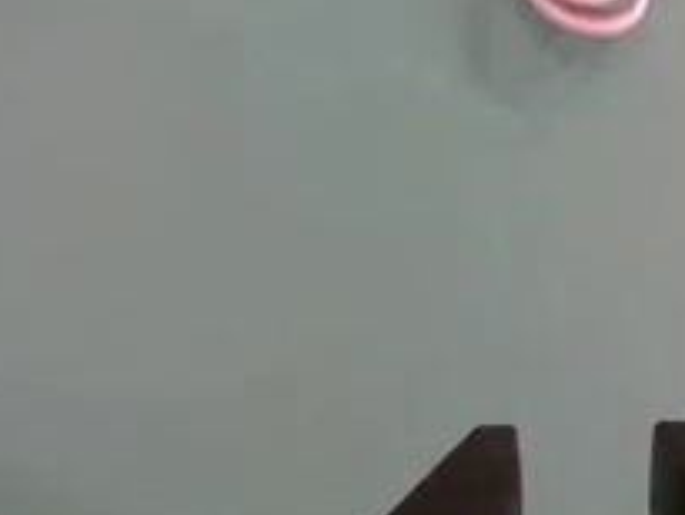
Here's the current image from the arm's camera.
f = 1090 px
[request] Quick one: depth of point (479, 399)? Answer in inches. Round it. Just the number.
[reply] 10
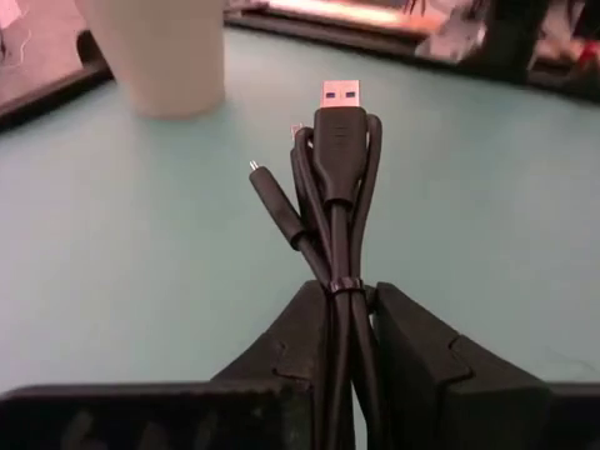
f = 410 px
[request] Quick one: depth of point (100, 23)? Answer in inches. Round it. Just the number.
[reply] 13
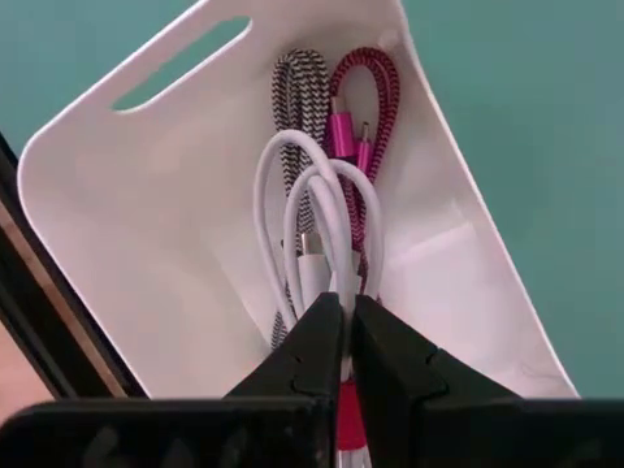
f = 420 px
[request] Quick one: depth of point (605, 85)? Answer in inches. Round it. Just the number.
[reply] 7
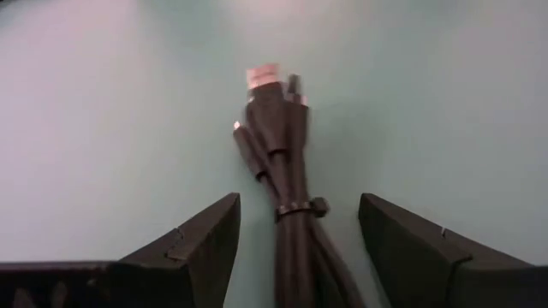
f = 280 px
[request] Quick one: depth of point (169, 44)? Answer in inches. Round it. Just the number.
[reply] 8
